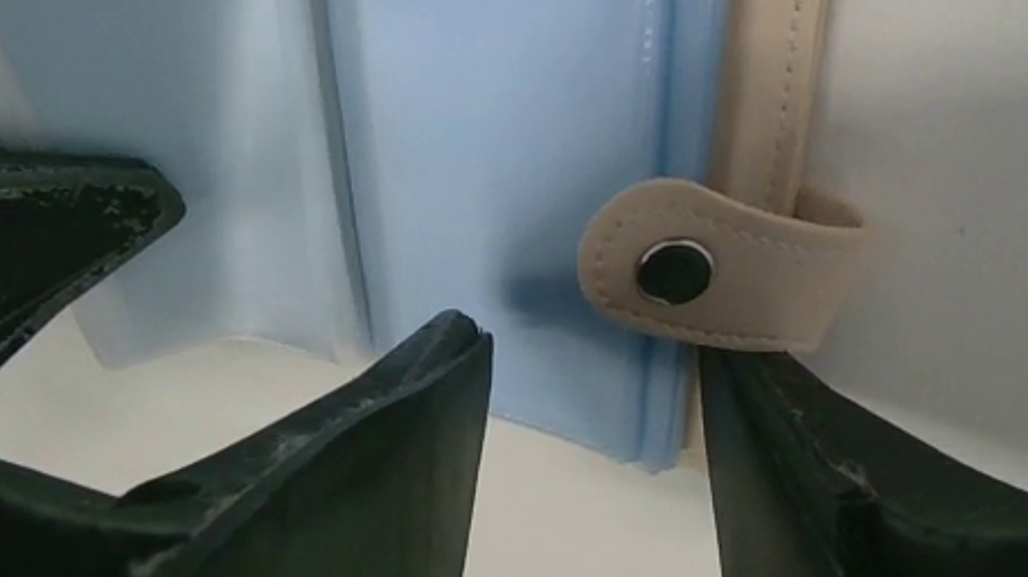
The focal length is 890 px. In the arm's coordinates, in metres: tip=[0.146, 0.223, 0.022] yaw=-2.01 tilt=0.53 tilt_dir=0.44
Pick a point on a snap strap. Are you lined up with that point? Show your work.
Snap strap: pixel (681, 269)
Going straight down, the gripper lands at: (598, 323)
Offset right in the image ~ 0.019 m
Offset up in the image ~ 0.027 m
Image right, in the arm's axes = (cos(yaw), sin(yaw)) = (cos(-2.01), sin(-2.01)) = (-0.425, -0.905)
Image up, in the arm's axes = (-sin(yaw), cos(yaw)) = (0.905, -0.425)
Move = offset right * image right + offset up * image up = 0.019 * (-0.425, -0.905) + 0.027 * (0.905, -0.425) = (0.016, -0.029) m
Goal = tip + move = (0.146, 0.223) + (0.016, -0.029) = (0.162, 0.194) m
Distance to move = sqrt(0.016**2 + (-0.029)**2) = 0.033 m
Lined up (within 0.02 m)? 0.033 >= 0.02, so no
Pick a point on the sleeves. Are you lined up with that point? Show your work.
Sleeves: pixel (490, 138)
Going straight down, the gripper lands at: (598, 323)
Offset right in the image ~ -0.020 m
Offset up in the image ~ 0.030 m
Image right, in the arm's axes = (cos(yaw), sin(yaw)) = (cos(-2.01), sin(-2.01)) = (-0.425, -0.905)
Image up, in the arm's axes = (-sin(yaw), cos(yaw)) = (0.905, -0.425)
Move = offset right * image right + offset up * image up = -0.020 * (-0.425, -0.905) + 0.030 * (0.905, -0.425) = (0.036, 0.005) m
Goal = tip + move = (0.146, 0.223) + (0.036, 0.005) = (0.182, 0.228) m
Distance to move = sqrt(0.036**2 + 0.005**2) = 0.036 m
Lined up (within 0.02 m)? 0.036 >= 0.02, so no
